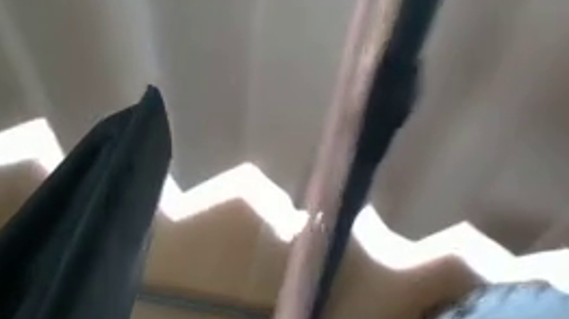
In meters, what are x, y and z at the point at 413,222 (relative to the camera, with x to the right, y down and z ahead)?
(0.219, 0.106, 1.166)

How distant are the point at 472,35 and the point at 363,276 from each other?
1.618 feet

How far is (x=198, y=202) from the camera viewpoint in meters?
1.16

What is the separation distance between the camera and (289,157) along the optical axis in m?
1.07

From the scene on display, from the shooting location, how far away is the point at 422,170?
3.436 feet

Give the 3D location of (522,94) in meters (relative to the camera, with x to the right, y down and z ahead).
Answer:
(0.292, -0.079, 0.836)

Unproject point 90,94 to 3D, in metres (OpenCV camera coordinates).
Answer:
(-0.251, -0.086, 0.979)

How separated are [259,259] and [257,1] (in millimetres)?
491

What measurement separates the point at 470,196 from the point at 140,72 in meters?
0.53

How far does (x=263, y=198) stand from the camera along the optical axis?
115.9cm

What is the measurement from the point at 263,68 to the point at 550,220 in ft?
1.80

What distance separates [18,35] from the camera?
2.963 ft

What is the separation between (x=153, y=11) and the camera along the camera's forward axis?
2.702 feet

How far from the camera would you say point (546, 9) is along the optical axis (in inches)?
27.80

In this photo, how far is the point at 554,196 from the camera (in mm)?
1038

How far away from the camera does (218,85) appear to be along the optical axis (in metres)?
0.93

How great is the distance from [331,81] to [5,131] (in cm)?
52.3
